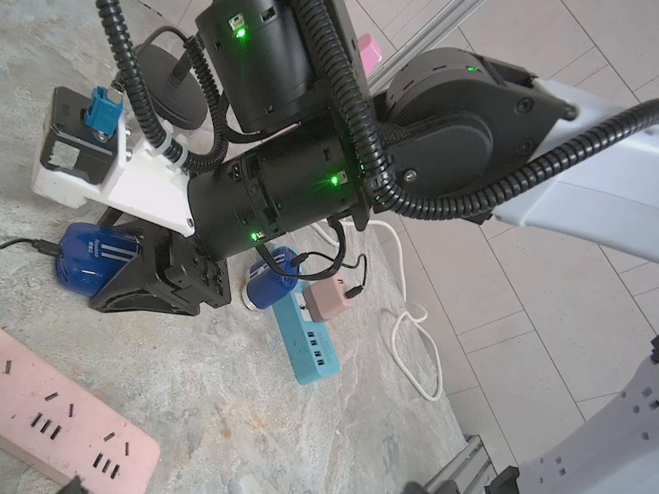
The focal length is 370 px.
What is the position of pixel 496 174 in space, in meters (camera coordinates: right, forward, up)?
(0.081, 0.220, 0.033)

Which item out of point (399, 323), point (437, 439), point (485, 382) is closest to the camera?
point (437, 439)

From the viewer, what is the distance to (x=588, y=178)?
8.97 inches

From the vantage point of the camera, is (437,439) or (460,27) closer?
(437,439)

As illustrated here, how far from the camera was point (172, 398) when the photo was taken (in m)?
0.273

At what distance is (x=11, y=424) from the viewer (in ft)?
0.540

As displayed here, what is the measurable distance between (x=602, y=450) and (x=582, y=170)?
0.267 m

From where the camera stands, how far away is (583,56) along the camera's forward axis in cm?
83.8

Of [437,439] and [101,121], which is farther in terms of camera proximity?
[437,439]

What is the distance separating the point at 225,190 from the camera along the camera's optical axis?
0.773 feet

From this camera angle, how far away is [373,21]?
869 mm

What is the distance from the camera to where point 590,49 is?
0.834 m

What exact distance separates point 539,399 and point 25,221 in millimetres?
866

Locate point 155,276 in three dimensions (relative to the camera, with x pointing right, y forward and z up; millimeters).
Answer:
(-119, 232, -19)

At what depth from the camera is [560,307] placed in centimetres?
78.8

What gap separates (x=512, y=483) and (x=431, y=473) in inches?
5.99

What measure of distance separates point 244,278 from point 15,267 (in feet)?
0.779

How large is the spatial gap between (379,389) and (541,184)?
15.92 inches

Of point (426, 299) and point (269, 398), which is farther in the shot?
point (426, 299)

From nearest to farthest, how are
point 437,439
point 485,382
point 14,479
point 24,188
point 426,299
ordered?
point 14,479 → point 24,188 → point 437,439 → point 485,382 → point 426,299

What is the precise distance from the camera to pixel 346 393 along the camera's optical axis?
486 mm

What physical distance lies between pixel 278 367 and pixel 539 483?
28.4 centimetres

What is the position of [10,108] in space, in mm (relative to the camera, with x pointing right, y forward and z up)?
(-268, 272, 112)
